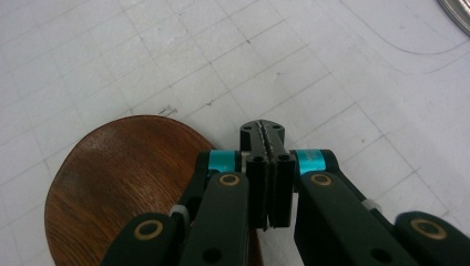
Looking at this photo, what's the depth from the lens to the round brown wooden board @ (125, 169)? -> Around 10.5 cm.
